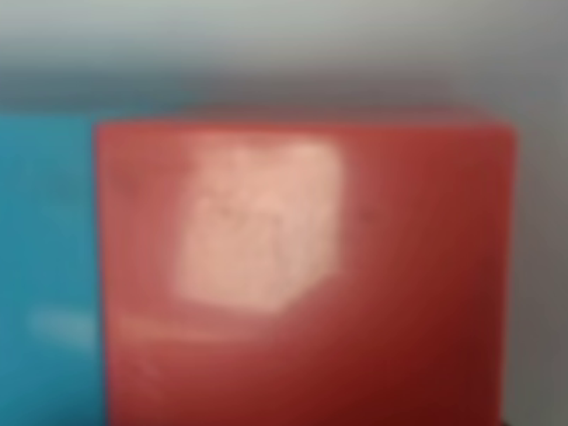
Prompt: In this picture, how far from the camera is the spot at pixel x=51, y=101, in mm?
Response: The spot at pixel x=51, y=101 sits about 142 millimeters away.

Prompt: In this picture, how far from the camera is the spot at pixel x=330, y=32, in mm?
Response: The spot at pixel x=330, y=32 sits about 134 millimeters away.

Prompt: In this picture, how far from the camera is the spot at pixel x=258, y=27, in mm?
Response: The spot at pixel x=258, y=27 sits about 135 millimeters away.

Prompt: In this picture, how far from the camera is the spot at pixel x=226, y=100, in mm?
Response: The spot at pixel x=226, y=100 sits about 138 millimeters away.

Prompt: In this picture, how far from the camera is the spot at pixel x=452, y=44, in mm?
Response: The spot at pixel x=452, y=44 sits about 132 millimeters away.

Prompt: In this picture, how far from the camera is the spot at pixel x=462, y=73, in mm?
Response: The spot at pixel x=462, y=73 sits about 133 millimeters away.

